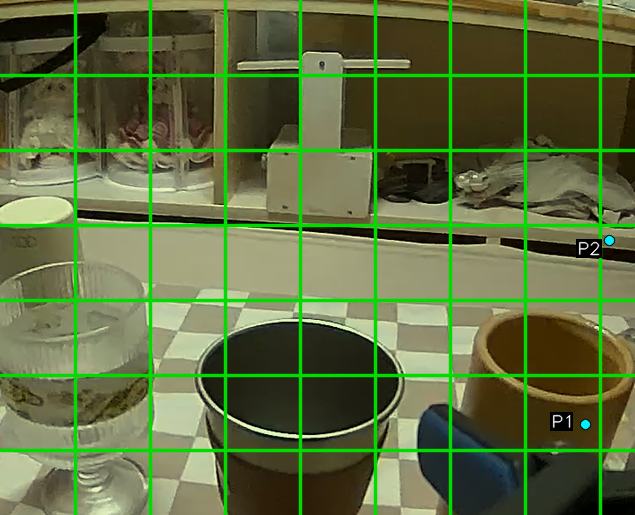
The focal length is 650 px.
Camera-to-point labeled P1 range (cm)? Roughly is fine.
23cm
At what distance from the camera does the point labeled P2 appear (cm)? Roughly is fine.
83cm
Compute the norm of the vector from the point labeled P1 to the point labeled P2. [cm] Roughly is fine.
67cm
